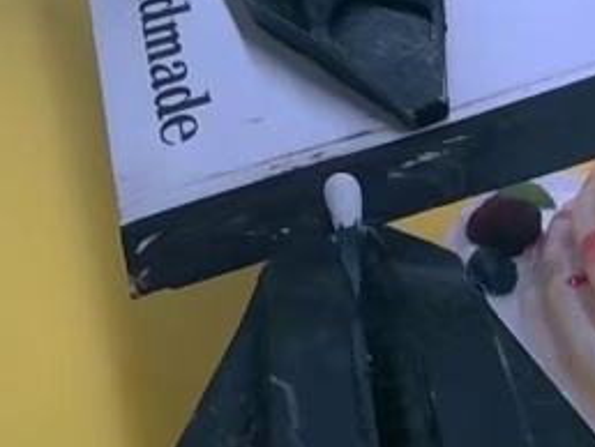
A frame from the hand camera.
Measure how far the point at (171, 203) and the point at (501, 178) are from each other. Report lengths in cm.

4.1 centimetres or so.

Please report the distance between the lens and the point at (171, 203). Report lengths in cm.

Its depth is about 11.3 centimetres.

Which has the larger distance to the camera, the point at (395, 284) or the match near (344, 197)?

The match near (344, 197), by depth.

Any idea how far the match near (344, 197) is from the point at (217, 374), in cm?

Around 3.6 centimetres, point to point.

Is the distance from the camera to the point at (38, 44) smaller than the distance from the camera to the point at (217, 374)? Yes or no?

no

